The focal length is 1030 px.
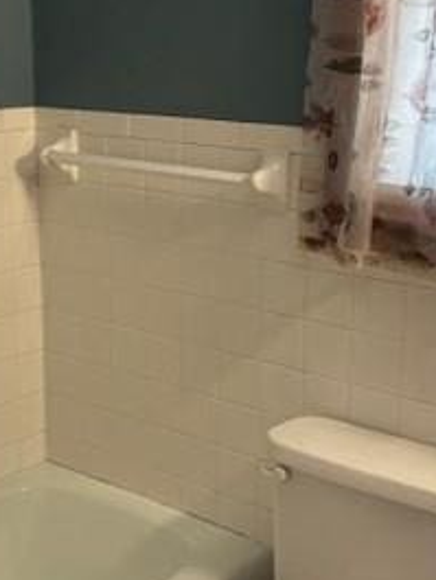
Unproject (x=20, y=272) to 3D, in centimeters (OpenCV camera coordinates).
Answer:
(-50, -4, 263)

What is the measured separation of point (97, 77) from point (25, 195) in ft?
1.21

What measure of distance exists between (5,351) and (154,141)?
2.26ft

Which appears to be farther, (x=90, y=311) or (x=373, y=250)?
(x=90, y=311)

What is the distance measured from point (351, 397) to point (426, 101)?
66cm

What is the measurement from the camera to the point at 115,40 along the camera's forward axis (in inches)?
94.4

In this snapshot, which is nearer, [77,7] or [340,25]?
[340,25]

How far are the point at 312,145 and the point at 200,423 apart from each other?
2.51 ft

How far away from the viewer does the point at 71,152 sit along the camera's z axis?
8.10 ft

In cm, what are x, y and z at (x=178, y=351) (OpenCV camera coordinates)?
(-9, 14, 243)

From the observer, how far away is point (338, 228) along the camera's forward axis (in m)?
1.99

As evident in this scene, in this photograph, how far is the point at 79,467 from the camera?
2.72 m

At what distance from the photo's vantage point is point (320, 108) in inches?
77.3

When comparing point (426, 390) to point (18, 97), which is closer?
point (426, 390)

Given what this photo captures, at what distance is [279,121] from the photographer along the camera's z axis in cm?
215

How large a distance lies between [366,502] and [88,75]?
3.96ft

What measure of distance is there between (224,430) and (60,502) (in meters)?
0.53

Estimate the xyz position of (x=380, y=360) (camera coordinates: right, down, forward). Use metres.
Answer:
(0.33, 0.14, 2.09)

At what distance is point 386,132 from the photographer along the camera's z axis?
188 cm

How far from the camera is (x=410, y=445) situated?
2.02m

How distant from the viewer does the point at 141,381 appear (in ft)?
8.29
